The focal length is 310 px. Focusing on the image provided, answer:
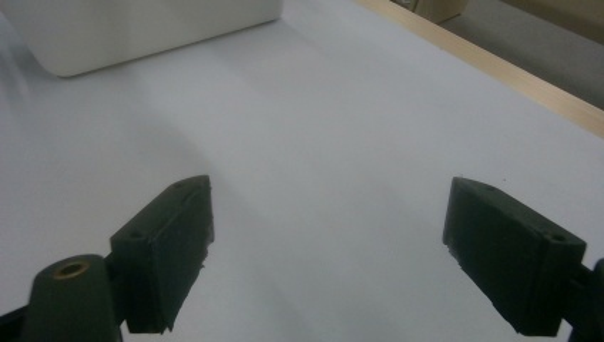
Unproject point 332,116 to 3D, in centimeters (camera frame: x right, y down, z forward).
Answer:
(2.8, -5.0, 27.6)

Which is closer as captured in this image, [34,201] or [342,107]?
[34,201]

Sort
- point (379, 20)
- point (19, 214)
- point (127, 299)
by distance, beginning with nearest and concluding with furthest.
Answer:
point (127, 299)
point (19, 214)
point (379, 20)

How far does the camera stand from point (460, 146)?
0.260 meters

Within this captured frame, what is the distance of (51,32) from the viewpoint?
0.250 meters

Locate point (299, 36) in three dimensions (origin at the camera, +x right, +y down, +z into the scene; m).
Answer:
(-0.001, -0.156, 0.355)

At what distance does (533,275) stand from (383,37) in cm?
35.1

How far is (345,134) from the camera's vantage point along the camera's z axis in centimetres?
26.3

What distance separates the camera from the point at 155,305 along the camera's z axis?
0.067 meters

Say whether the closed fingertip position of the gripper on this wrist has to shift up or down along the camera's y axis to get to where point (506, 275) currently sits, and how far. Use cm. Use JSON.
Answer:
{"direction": "down", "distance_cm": 1.7}

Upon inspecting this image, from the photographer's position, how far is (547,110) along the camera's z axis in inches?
11.49

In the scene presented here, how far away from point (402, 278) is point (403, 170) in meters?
0.087

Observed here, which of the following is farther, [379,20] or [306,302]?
[379,20]

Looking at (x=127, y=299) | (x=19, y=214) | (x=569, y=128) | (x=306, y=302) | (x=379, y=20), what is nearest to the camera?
(x=127, y=299)

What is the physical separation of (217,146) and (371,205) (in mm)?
128

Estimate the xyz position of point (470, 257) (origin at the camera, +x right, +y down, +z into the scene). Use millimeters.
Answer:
(48, 24, 87)

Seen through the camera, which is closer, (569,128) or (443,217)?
(443,217)

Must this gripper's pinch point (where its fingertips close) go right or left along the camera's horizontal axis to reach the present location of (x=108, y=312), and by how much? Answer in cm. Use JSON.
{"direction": "left", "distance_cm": 4.1}

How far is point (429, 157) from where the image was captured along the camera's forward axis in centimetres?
25.2

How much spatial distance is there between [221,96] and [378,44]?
0.191m

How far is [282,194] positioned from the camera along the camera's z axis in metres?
0.224

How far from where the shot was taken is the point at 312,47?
13.42 inches

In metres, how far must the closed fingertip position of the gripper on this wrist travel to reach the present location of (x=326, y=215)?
0.106

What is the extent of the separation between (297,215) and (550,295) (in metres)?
0.159

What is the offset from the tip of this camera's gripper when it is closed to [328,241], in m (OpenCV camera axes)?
(0.009, 0.038, 0.092)

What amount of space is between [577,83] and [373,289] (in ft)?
6.133

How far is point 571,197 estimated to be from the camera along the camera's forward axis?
9.07 inches
